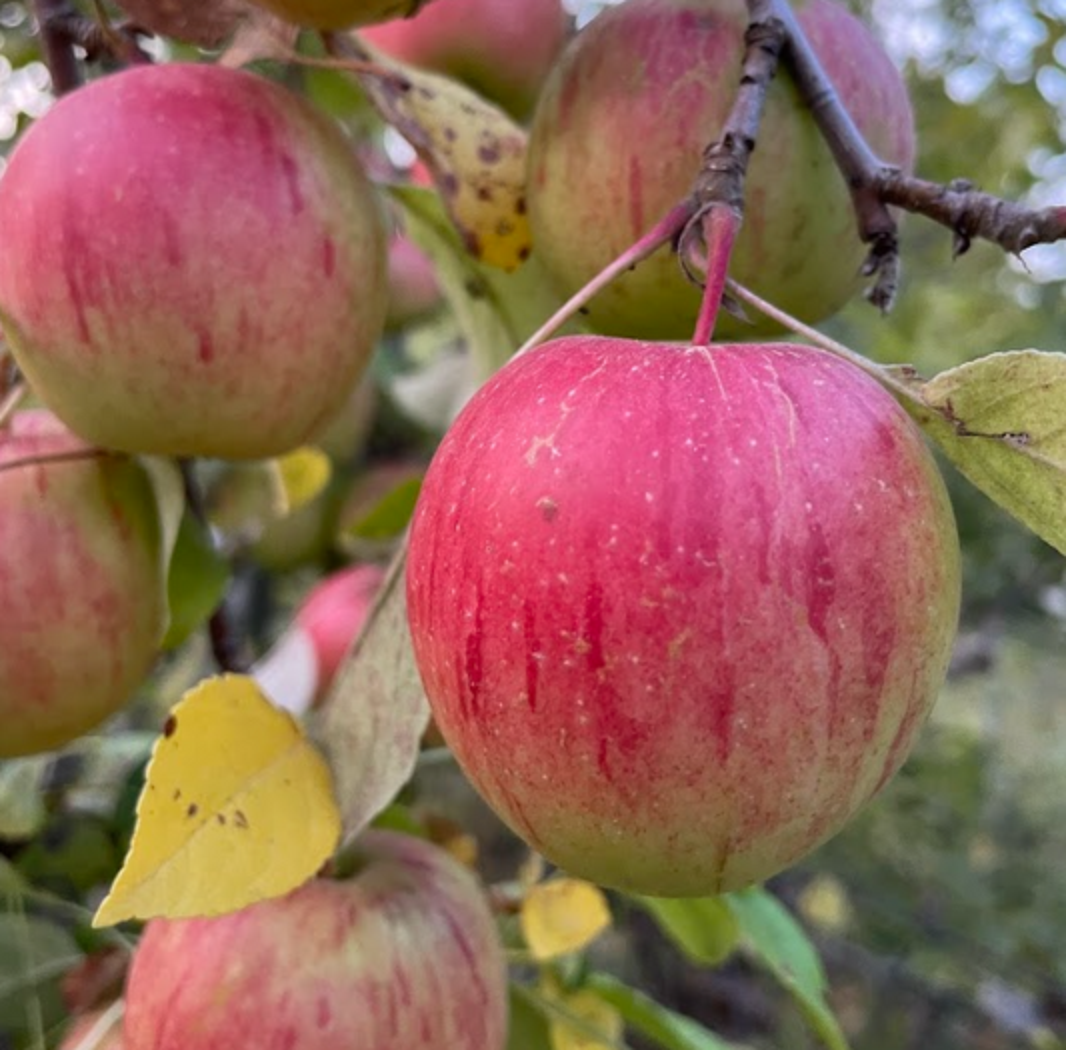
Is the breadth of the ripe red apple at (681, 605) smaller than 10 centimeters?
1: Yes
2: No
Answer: 1
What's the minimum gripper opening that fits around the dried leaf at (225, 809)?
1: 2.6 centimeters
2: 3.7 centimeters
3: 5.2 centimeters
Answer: 2
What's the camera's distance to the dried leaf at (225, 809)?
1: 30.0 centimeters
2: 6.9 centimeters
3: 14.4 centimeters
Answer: 1
